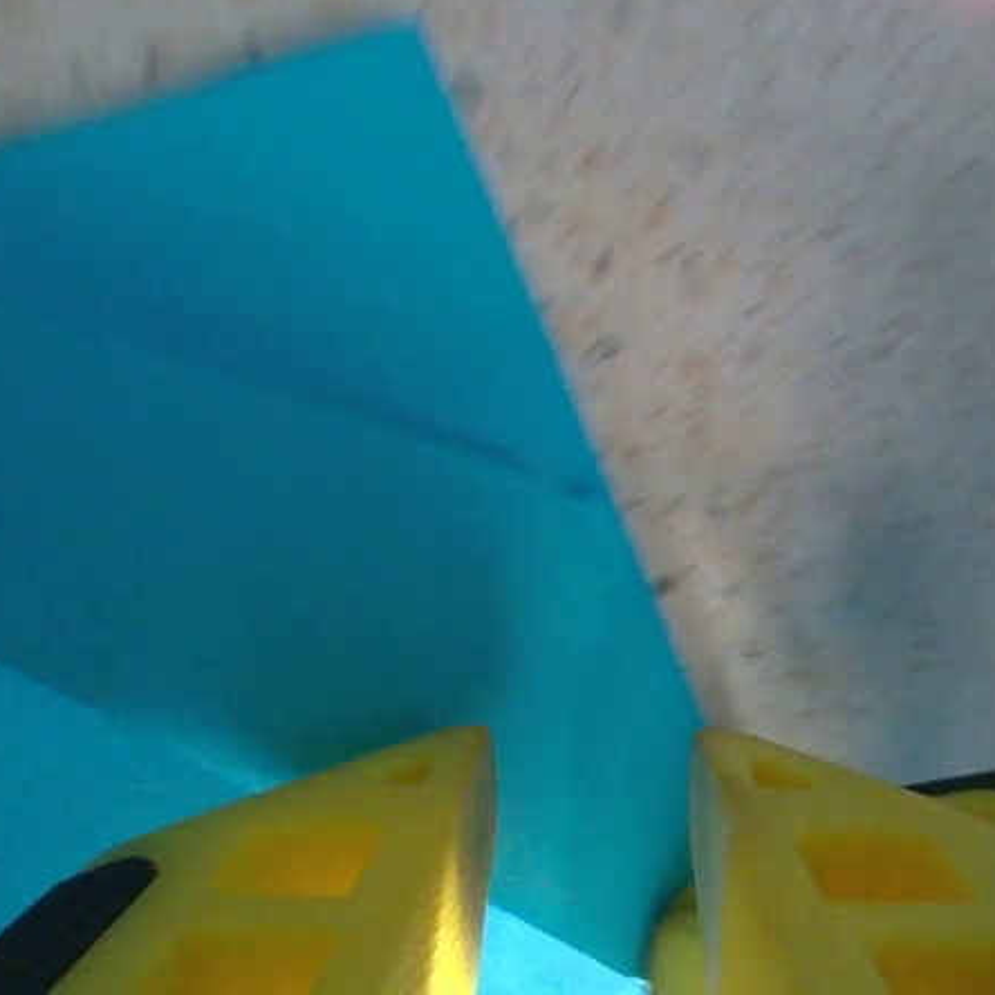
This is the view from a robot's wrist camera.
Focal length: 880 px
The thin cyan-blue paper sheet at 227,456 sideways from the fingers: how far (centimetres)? Left by 3.8 cm.
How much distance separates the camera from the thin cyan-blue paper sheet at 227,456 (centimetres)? ~9.2 cm.
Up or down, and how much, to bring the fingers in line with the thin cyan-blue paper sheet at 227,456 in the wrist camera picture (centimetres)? Up by 3.1 cm.
